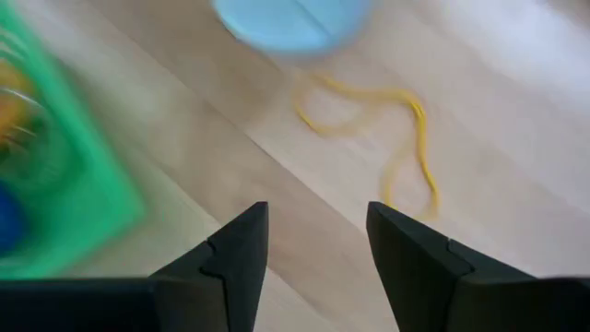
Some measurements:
**Left or right of the gripper: the green basket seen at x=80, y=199?**
My answer: left.

**How far forward along the gripper's axis does the green basket sit relative to the gripper's fingertips?**
About 0.05 m.

